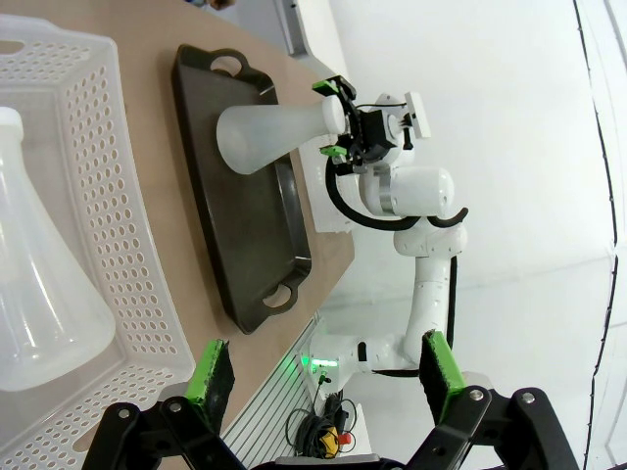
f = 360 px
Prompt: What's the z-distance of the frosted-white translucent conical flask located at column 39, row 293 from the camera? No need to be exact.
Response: Roughly 159 mm from the viewpoint.

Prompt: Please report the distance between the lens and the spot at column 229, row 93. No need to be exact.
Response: About 520 mm from the camera.

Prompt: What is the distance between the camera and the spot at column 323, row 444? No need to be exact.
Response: Its depth is about 989 mm.

